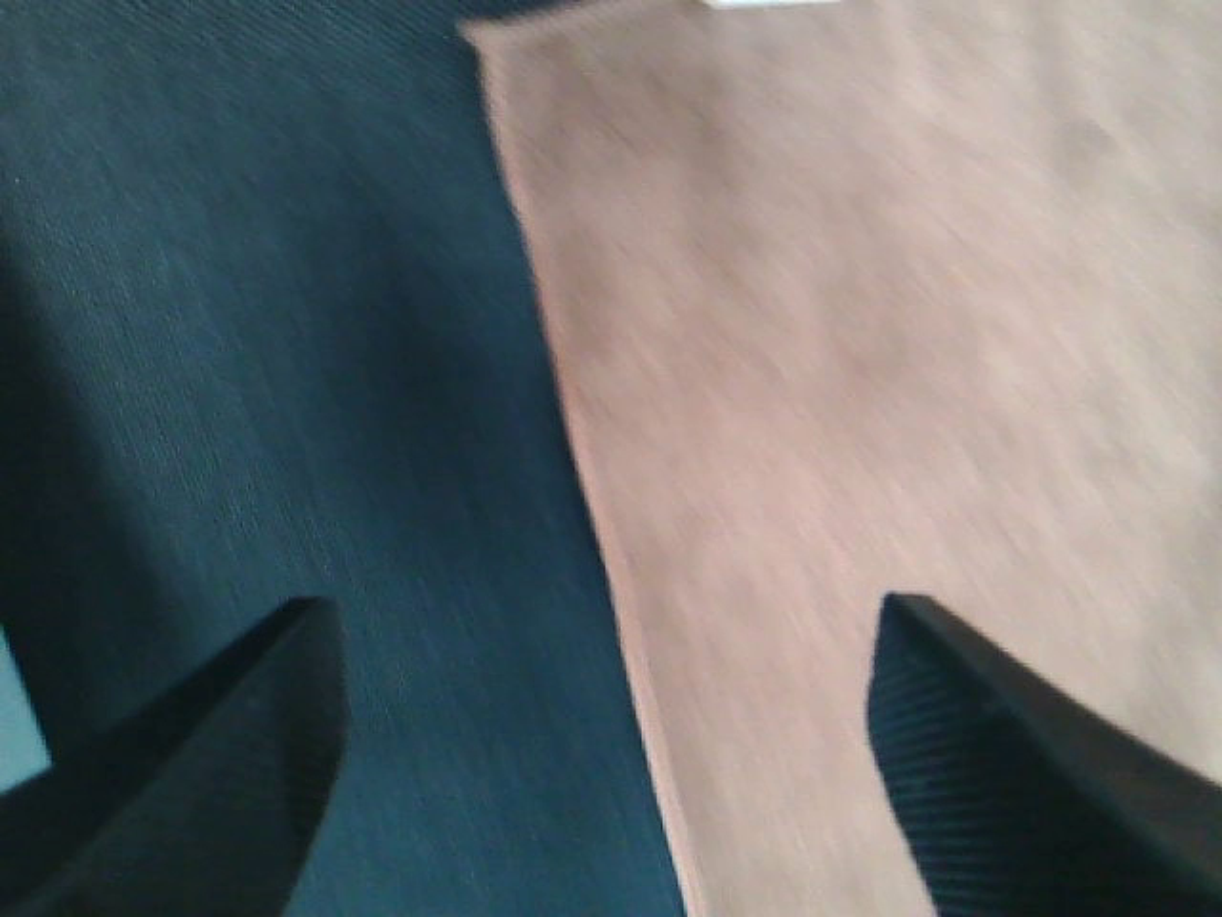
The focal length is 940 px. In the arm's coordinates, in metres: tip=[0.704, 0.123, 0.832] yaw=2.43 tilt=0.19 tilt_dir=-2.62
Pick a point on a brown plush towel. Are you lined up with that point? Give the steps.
Brown plush towel: pixel (875, 256)
Going straight down, the gripper lands at: (572, 477)
Error right in the image ≈ 0.068 m
Error up in the image ≈ 0.051 m
Image right, in the arm's axes = (cos(yaw), sin(yaw)) = (cos(2.43), sin(2.43)) = (-0.757, 0.653)
Image up, in the arm's axes = (-sin(yaw), cos(yaw)) = (-0.653, -0.757)
Move = error right × image right + error up × image up = 0.068 × (-0.757, 0.653) + 0.051 × (-0.653, -0.757) = (-0.085, 0.006) m
Goal = tip + move = (0.704, 0.123) + (-0.085, 0.006) = (0.619, 0.129) m
Distance to move = √((-0.085)² + 0.006²) = 0.085 m
Lined up (within 0.02 m)? 0.085 ≥ 0.02, so no
